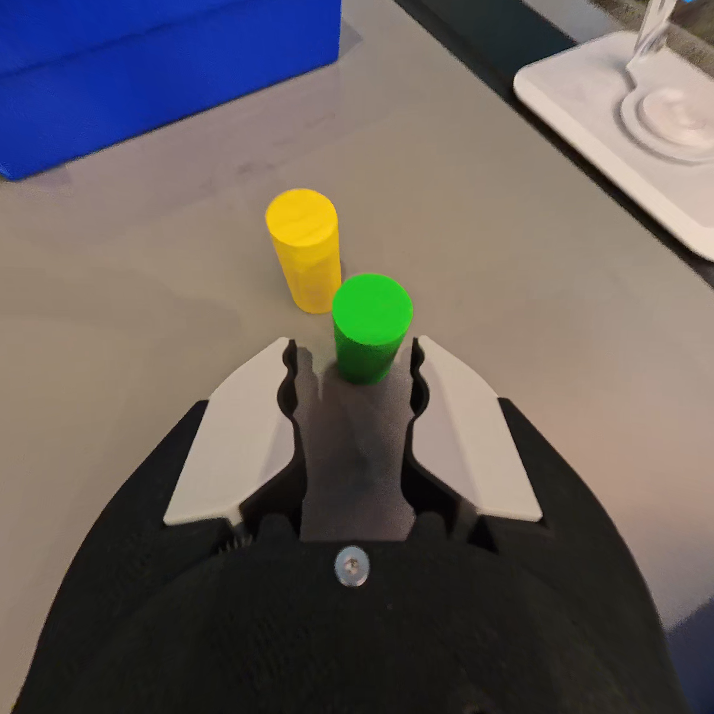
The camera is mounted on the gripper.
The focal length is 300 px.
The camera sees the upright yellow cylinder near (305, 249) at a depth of 124 millimetres.
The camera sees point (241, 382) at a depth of 100 millimetres.
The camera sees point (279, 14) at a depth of 208 millimetres.
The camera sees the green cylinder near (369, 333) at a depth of 110 millimetres.
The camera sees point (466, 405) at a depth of 90 millimetres.
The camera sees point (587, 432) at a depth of 162 millimetres.
